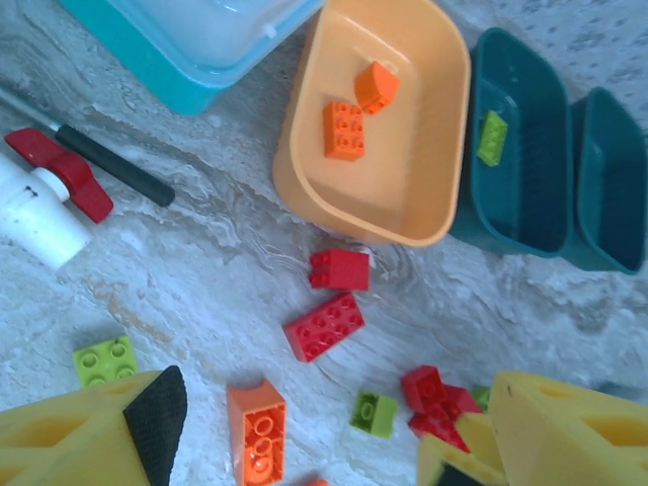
Reading the photo as a north-up map, which of the orange brick at x=342, y=116 or the lime green square brick at x=106, y=361 would you reach first when walking in from its northern edge?
Options: the orange brick | the lime green square brick
the orange brick

If each object's y is its pixel distance from the top edge of the image, which is nearer zero, the lime green square brick at x=106, y=361 or the orange brick at x=342, y=116?
Options: the orange brick | the lime green square brick
the orange brick

If the camera were pointing due north, would the orange brick at x=342, y=116 be west or east of the lime green square brick at x=106, y=361?
Options: west | east
east

Turn the picture upside down. Is the lime green square brick at x=106, y=361 now to the right or left of the orange brick at x=342, y=116?
Options: left | right
right

